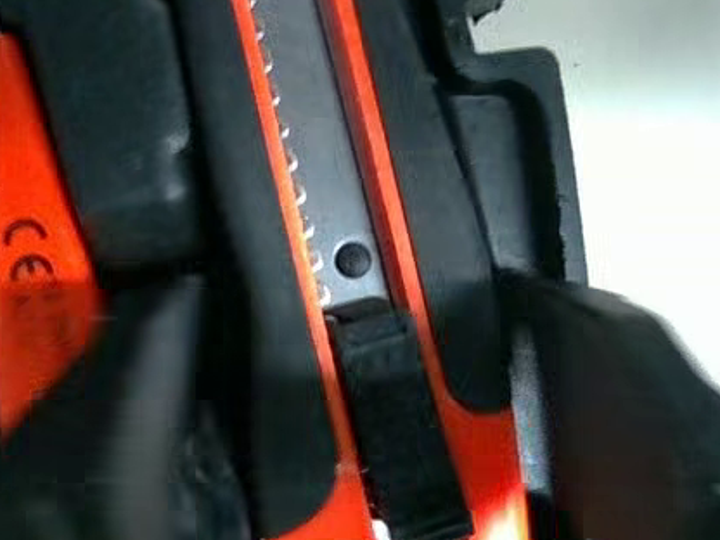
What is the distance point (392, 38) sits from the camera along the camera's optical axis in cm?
10.2

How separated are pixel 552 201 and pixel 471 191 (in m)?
0.012

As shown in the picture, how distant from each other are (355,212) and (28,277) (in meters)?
0.047

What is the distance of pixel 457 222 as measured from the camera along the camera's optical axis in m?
0.102

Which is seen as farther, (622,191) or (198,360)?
(622,191)

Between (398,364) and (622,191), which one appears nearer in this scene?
(398,364)

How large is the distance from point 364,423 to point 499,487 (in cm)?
2.3

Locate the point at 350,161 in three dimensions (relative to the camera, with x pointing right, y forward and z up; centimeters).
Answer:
(-0.2, 10.2, 1.6)

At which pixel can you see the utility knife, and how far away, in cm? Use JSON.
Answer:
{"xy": [324, 244], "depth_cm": 10.1}

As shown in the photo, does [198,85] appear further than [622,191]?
No

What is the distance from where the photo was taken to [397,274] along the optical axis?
10.1 cm

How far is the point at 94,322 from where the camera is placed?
3.68 inches

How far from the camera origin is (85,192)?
9.3 cm

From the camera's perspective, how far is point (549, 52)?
0.105 meters

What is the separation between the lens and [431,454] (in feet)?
0.336

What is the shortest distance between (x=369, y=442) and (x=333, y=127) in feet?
0.153

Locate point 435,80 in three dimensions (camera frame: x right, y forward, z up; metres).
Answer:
(0.011, 0.105, 0.029)

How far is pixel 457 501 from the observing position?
10.3cm
